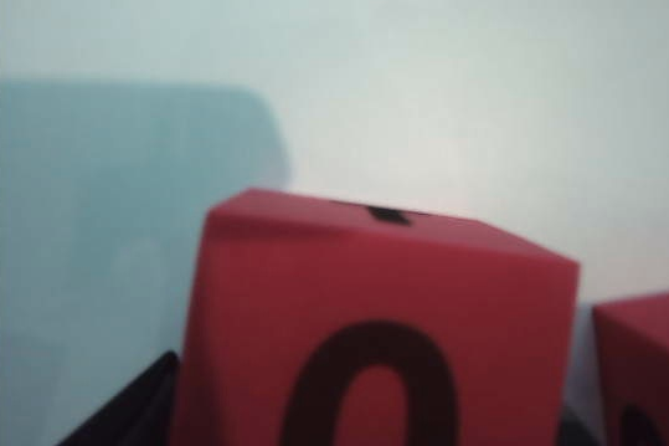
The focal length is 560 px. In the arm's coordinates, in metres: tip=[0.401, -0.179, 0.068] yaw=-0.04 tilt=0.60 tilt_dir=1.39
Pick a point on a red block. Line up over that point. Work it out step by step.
Red block: at (351, 324)
Going straight down, the gripper lands at: (343, 375)
Offset right in the picture: about 0.000 m
Offset up in the picture: about 0.013 m
Picture right, in the arm's axes = (cos(yaw), sin(yaw)) = (cos(-0.04), sin(-0.04)) = (0.999, -0.040)
Picture up, in the arm's axes = (-sin(yaw), cos(yaw)) = (0.040, 0.999)
Move = offset right * picture right + offset up * picture up = 0.000 * (0.999, -0.040) + 0.013 * (0.040, 0.999) = (0.001, 0.013) m
New position = tip + move = (0.401, -0.179) + (0.001, 0.013) = (0.402, -0.166) m
Length of the move = sqrt(0.001^2 + 0.013^2) = 0.013 m
Lined up to begin with (within 0.02 m)? 0.013 < 0.02, so yes
